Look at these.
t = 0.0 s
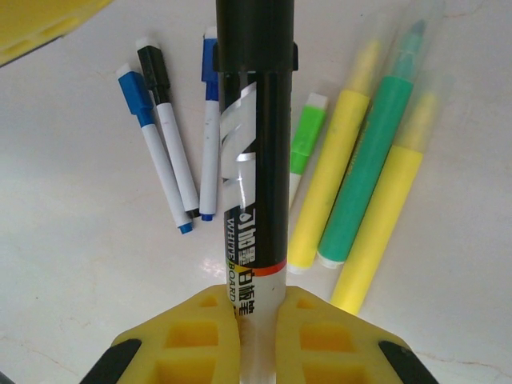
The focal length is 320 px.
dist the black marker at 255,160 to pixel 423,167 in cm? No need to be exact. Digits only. 12
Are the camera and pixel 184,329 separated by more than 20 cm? no
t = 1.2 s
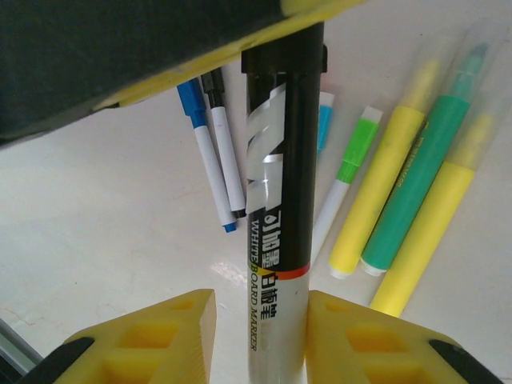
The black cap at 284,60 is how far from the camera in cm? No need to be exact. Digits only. 6
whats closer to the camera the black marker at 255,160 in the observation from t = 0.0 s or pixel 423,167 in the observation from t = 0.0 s black marker at 255,160 in the observation from t = 0.0 s
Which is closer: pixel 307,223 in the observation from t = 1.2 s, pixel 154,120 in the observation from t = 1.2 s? pixel 307,223 in the observation from t = 1.2 s
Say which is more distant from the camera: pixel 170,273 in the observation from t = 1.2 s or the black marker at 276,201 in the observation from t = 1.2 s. pixel 170,273 in the observation from t = 1.2 s
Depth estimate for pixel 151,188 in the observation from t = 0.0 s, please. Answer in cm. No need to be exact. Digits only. 21
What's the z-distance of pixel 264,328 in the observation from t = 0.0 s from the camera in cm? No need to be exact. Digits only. 7
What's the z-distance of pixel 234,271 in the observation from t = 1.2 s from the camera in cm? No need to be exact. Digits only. 22
